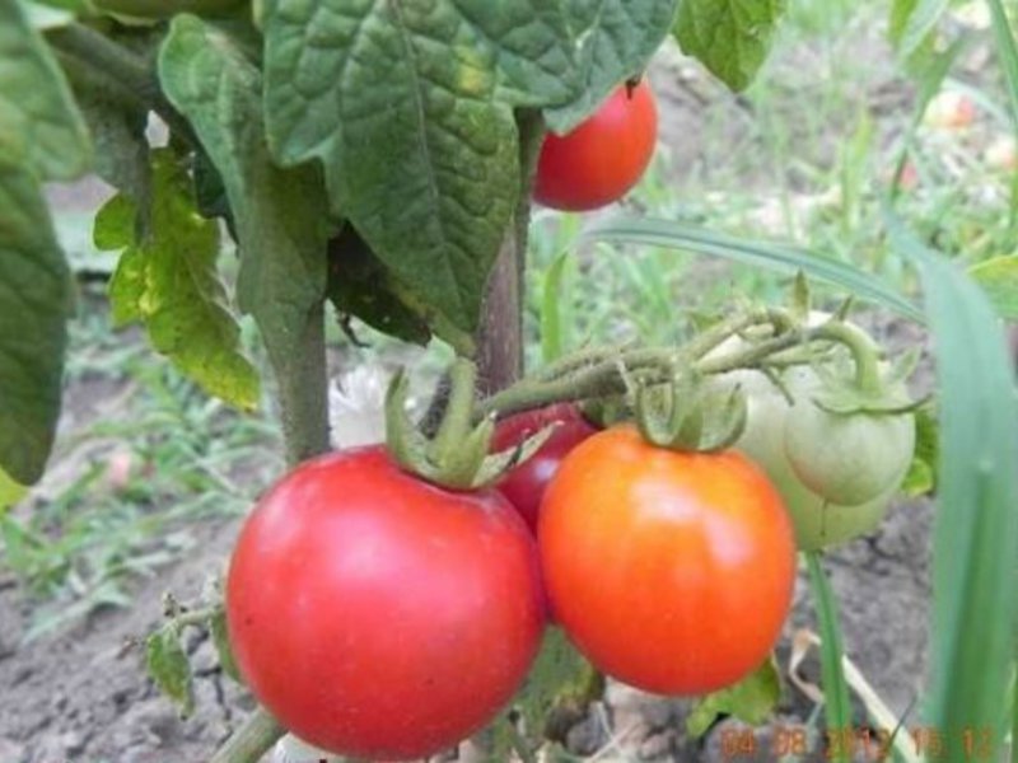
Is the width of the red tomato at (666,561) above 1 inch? Yes.
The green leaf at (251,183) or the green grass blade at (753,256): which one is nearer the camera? The green leaf.
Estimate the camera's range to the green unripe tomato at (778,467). 25.8 inches.
